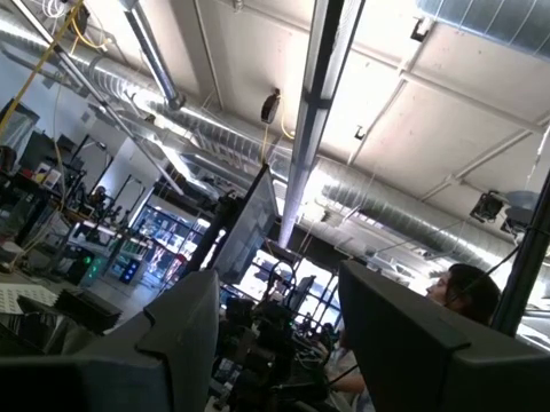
### Pixel <116, 294> is further than pixel <532, 116> by how much, in feet?
6

### Which one is less deep in the scene, pixel <253, 88> or pixel <136, 142>?
pixel <253, 88>

### Compute the norm of the vector from pixel <116, 294> to pixel <253, 88>. [feet]
10

### Estimate the true distance between pixel <532, 116> and pixel <234, 283>. [feet]
8

